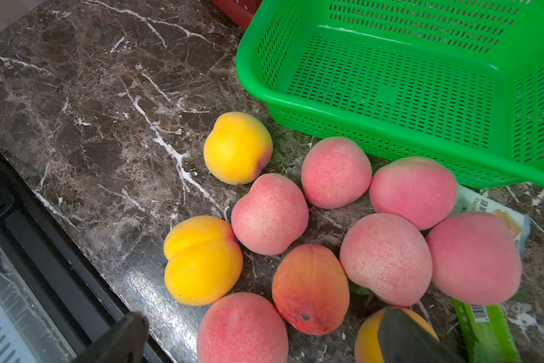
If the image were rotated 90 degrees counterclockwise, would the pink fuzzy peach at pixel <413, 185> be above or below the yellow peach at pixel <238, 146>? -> above
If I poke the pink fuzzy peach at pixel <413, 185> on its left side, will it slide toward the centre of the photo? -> no
